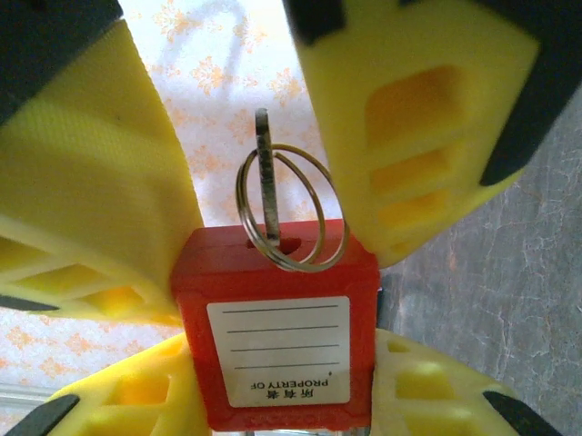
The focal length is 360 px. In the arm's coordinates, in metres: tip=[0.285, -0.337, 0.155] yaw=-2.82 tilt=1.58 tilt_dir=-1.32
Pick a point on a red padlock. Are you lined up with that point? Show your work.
Red padlock: at (277, 354)
Spot straight below the gripper: right of the picture
Gap right in the picture: about 0.016 m (measured in the arm's xy plane; from this camera angle, the point appears left of the landing spot)
Gap up in the picture: about -0.019 m
Picture right, in the arm's axes = (cos(yaw), sin(yaw)) = (cos(-2.82), sin(-2.82)) = (-0.949, -0.316)
Picture up, in the arm's axes = (-sin(yaw), cos(yaw)) = (0.316, -0.949)
Move = gap right * picture right + gap up * picture up = 0.016 * (-0.949, -0.316) + (-0.019) * (0.316, -0.949) = (-0.021, 0.013) m
New position = tip + move = (0.285, -0.337) + (-0.021, 0.013) = (0.264, -0.324) m
Distance to move = sqrt((-0.021)^2 + 0.013^2) = 0.025 m
Lined up (within 0.02 m)? 0.025 >= 0.02, so no
